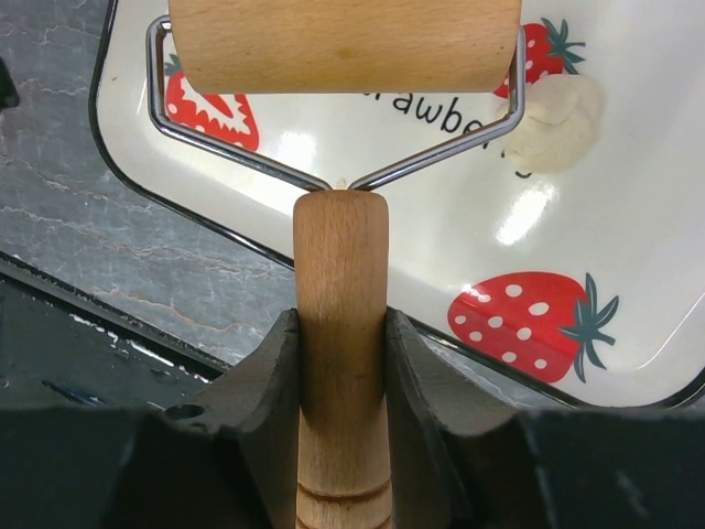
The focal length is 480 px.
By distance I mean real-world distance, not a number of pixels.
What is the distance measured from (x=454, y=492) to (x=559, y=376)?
0.230m

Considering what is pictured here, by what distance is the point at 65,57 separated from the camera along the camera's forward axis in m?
0.273

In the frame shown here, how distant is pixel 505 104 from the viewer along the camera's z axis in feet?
0.748

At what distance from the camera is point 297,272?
137mm

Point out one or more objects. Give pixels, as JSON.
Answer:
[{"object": "wire yoke", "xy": [434, 150]}]

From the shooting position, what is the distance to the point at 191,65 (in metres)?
0.130

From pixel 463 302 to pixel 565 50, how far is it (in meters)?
0.132

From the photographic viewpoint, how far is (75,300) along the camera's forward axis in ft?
1.057

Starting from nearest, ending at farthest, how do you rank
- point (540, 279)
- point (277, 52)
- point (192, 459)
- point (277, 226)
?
point (192, 459) < point (277, 52) < point (540, 279) < point (277, 226)

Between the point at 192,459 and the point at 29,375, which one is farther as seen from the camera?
the point at 29,375

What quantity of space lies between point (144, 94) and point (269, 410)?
24.5cm

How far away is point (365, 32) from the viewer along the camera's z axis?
0.125 m

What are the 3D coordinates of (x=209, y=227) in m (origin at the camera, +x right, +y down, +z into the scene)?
(-0.082, -0.021, 0.275)

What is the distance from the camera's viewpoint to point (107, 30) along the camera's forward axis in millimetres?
252

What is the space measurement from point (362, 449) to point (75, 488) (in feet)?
0.379

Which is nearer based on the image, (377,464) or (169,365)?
(377,464)

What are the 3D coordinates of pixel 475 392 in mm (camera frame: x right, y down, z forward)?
(22, 23, 84)

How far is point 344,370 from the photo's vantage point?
5.21 inches
